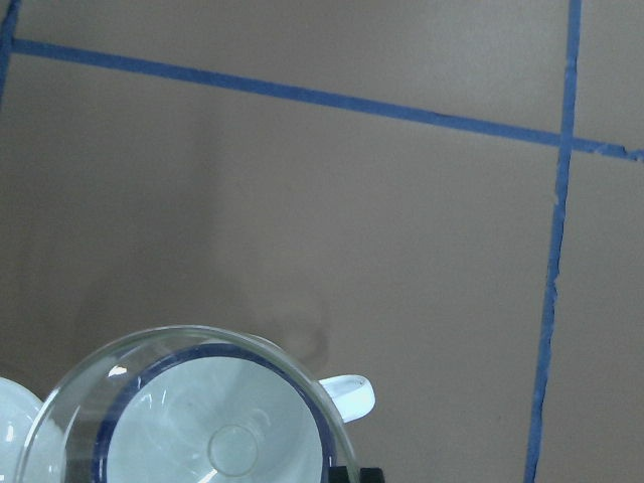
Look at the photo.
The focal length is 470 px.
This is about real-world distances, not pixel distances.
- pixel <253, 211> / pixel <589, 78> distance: 27.8 cm
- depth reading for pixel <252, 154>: 33.0 cm
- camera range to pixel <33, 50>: 32.0 cm
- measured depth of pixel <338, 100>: 33.9 cm
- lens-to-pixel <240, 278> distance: 32.4 cm
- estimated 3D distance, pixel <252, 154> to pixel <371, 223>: 9.8 cm
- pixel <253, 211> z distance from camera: 32.8 cm
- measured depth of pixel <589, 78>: 36.1 cm
